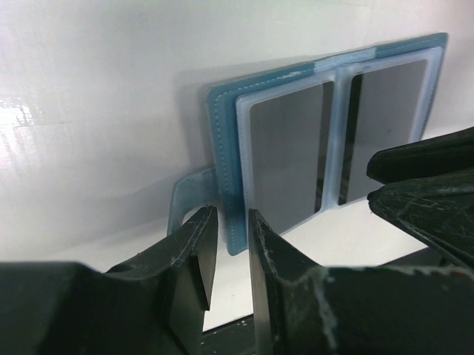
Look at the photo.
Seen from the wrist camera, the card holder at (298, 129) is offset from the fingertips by 3.3 centimeters right.
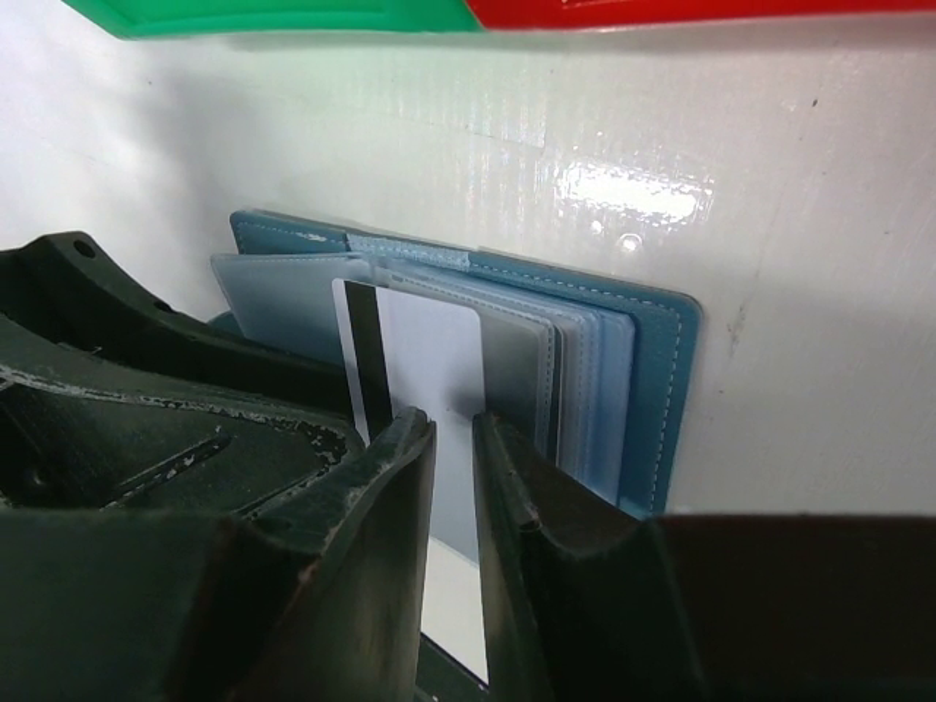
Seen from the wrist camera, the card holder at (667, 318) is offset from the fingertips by 4.5 centimeters right.
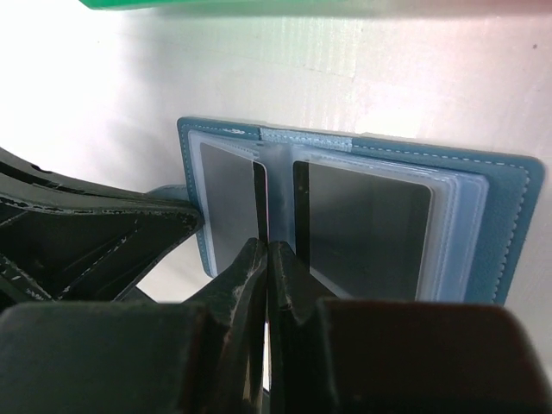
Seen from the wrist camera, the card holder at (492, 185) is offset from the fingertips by 6.7 centimeters right.
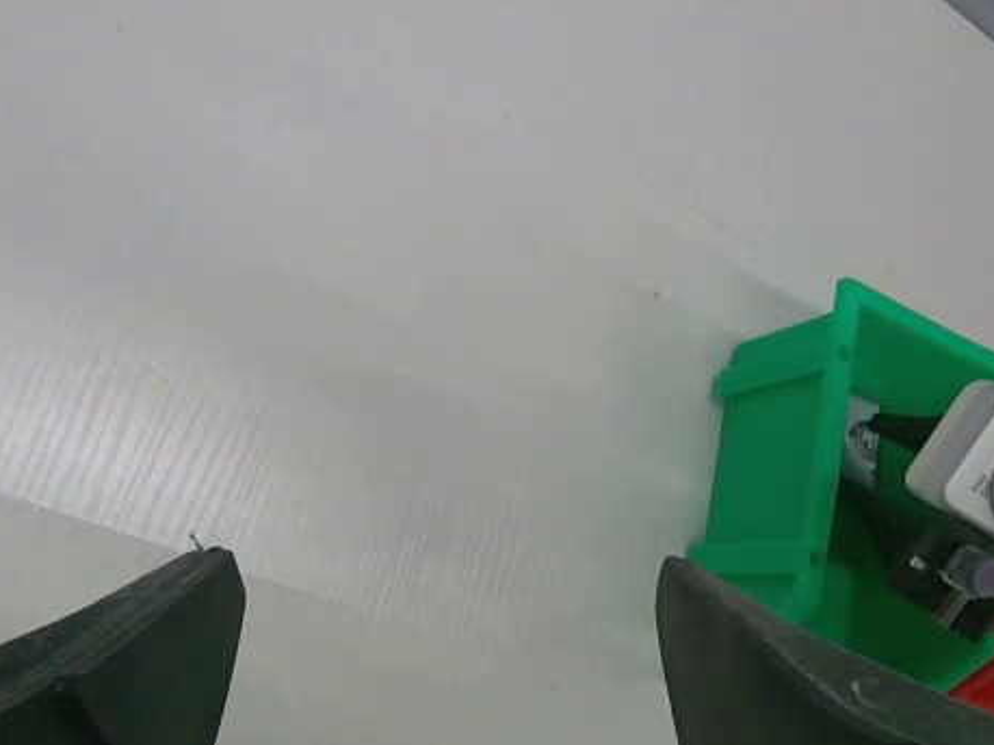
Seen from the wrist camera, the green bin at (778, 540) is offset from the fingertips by 13.1 centimeters right.
